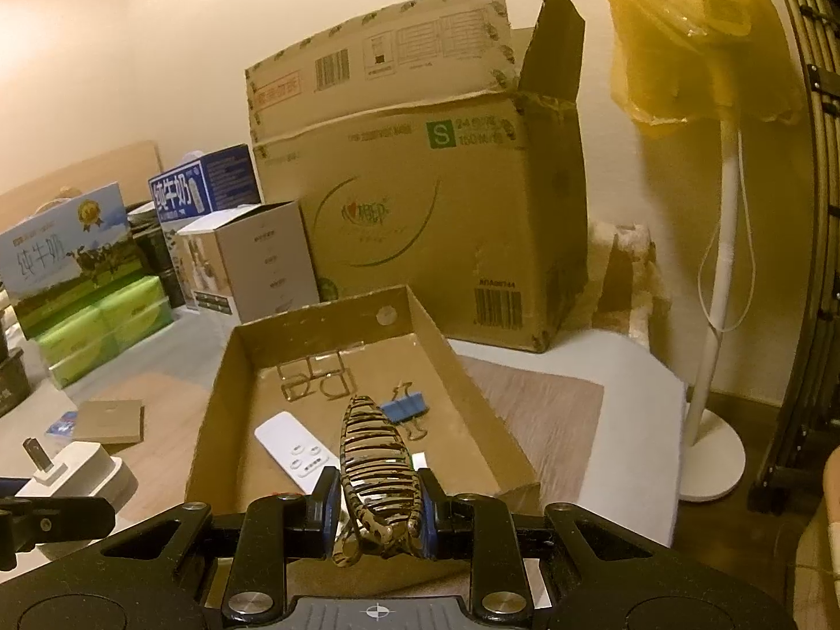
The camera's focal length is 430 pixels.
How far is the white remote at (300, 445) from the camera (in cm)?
36.3
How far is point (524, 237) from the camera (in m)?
0.39
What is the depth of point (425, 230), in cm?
45.0
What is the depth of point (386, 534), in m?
0.11
